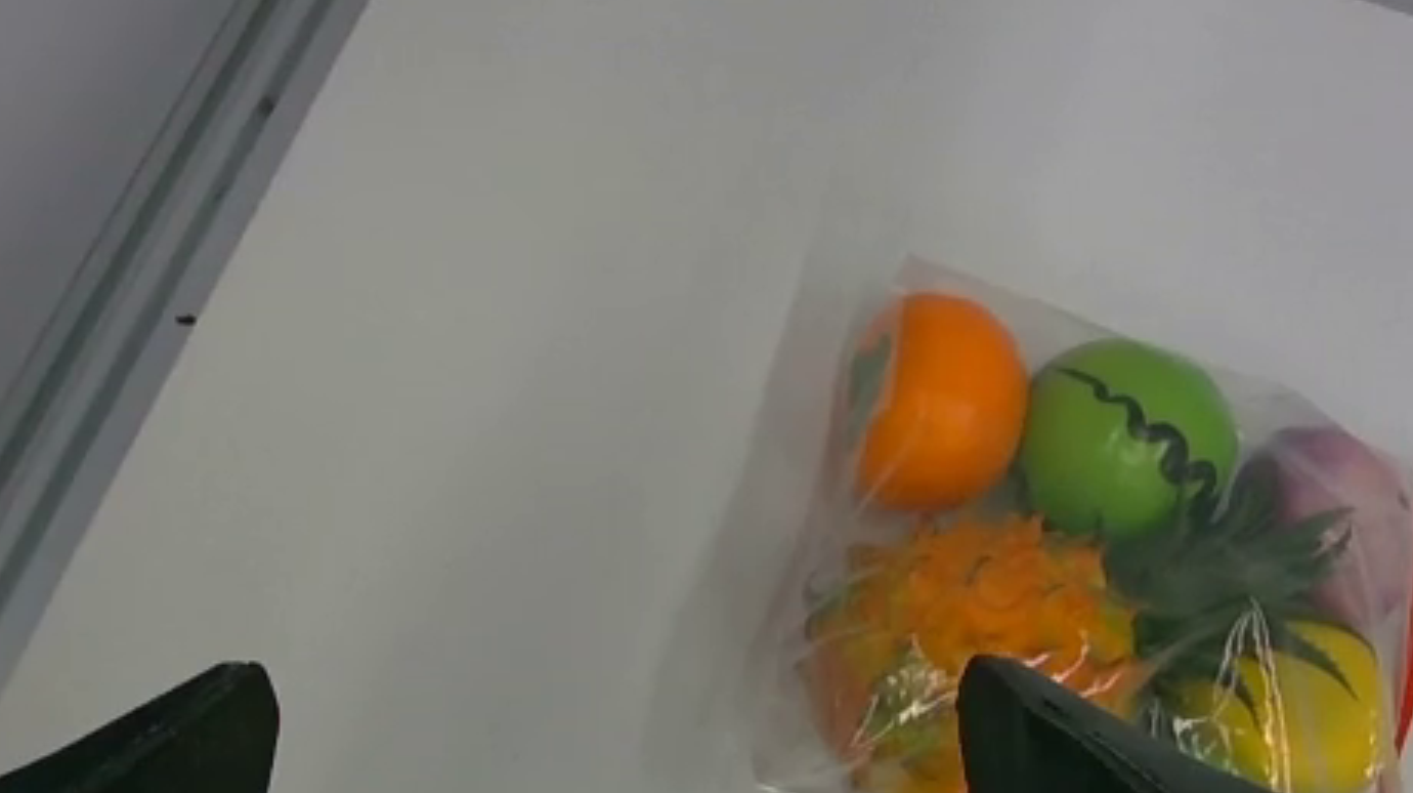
**Question:** distance from camera to the pink ball at (1331, 471)?
[1] 10.0in [2] 29.4in [3] 17.1in [4] 50.5in
**Answer:** [3]

**Question:** Could you tell me the width of the bright green ball at (1131, 434)?
[1] 2.9in [2] 1.5in [3] 0.8in [4] 5.6in
**Answer:** [1]

**Question:** How far from the camera would you say the bright green ball at (1131, 434) is?
[1] 16.4in [2] 27.8in
**Answer:** [1]

